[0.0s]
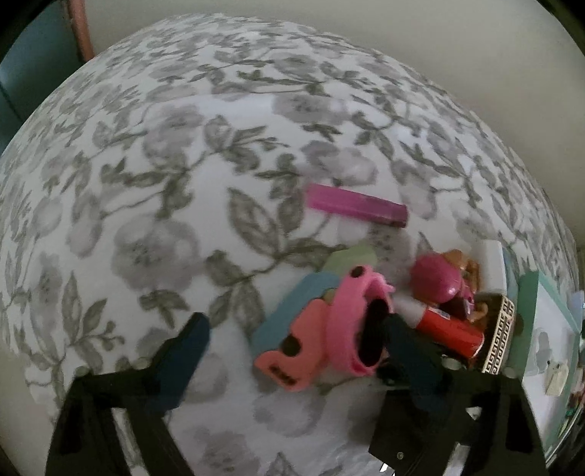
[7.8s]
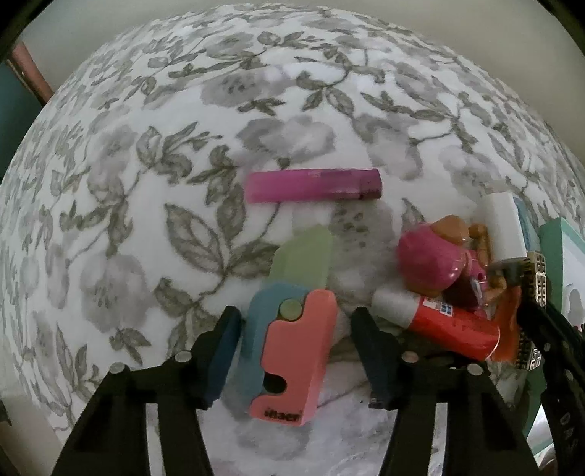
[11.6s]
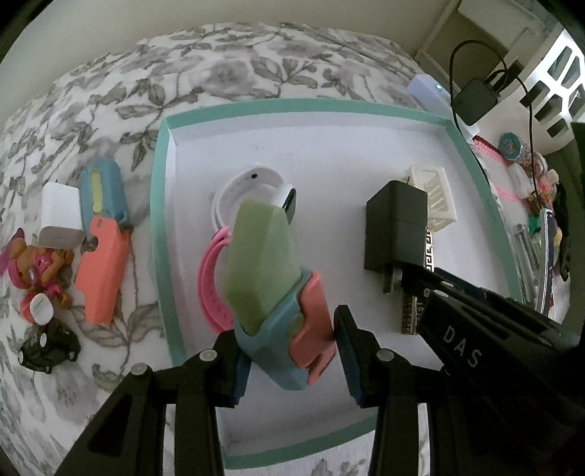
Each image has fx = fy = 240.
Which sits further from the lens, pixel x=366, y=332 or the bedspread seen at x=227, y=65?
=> the bedspread seen at x=227, y=65
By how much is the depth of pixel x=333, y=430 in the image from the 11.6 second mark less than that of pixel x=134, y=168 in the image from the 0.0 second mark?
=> 4.9 cm
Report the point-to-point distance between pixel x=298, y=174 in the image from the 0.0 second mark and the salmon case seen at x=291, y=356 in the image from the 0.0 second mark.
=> 13.0 cm
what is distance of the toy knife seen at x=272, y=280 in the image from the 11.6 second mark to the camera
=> 6.9 cm
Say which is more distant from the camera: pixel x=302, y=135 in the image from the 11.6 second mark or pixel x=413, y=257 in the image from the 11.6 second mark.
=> pixel x=302, y=135 in the image from the 11.6 second mark
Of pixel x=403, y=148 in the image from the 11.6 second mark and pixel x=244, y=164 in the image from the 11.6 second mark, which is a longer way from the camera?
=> pixel x=403, y=148 in the image from the 11.6 second mark
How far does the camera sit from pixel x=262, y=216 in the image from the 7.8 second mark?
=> 13.5 cm
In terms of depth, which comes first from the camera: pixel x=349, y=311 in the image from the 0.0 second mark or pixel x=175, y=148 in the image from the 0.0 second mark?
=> pixel x=349, y=311 in the image from the 0.0 second mark
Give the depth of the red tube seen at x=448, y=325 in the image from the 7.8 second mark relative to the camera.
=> 8.9 cm
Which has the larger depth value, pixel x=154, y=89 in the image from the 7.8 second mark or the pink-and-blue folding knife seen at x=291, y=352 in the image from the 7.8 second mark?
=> pixel x=154, y=89 in the image from the 7.8 second mark
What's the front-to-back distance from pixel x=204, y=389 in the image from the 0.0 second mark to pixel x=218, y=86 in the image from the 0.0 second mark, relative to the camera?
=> 9.9 cm
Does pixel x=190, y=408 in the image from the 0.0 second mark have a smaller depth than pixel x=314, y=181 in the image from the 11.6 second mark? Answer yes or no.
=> yes
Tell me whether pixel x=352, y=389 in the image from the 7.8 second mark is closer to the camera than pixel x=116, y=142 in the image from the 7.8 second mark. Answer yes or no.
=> yes
